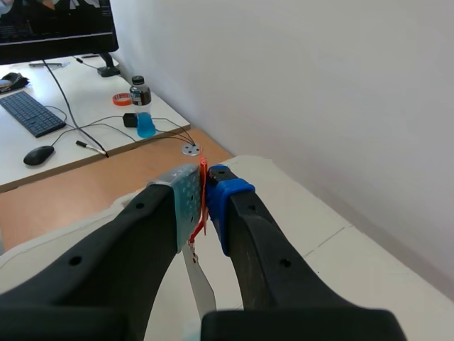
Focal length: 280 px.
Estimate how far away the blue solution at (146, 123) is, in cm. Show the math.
True span ≈ 9.3 cm
Edges: (146, 112), (146, 137)
Span in the image = 137 − 112 = 25 px
Depth = focal length × true span / span in the image = 280 × 9.3 / 25 = 104.2 cm
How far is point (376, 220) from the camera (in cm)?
61.8
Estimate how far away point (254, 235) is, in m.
0.075
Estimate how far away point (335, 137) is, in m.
0.626
